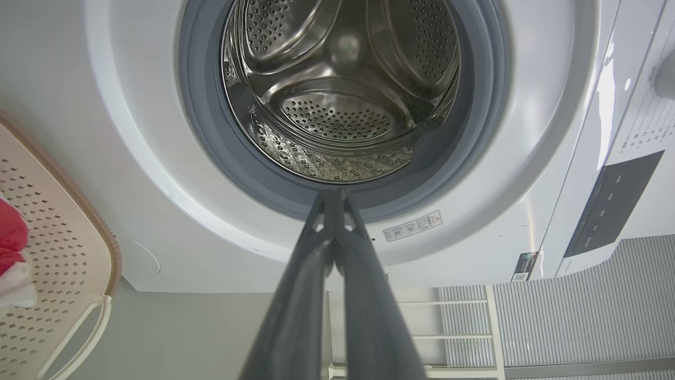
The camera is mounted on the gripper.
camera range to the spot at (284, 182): 0.399 m
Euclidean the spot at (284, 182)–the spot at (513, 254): 0.342 m
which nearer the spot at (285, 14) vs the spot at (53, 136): the spot at (53, 136)
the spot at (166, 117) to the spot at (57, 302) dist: 0.298 m
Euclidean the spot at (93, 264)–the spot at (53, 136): 0.178 m
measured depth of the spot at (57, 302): 0.345 m
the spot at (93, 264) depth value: 0.367 m
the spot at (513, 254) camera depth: 0.375 m
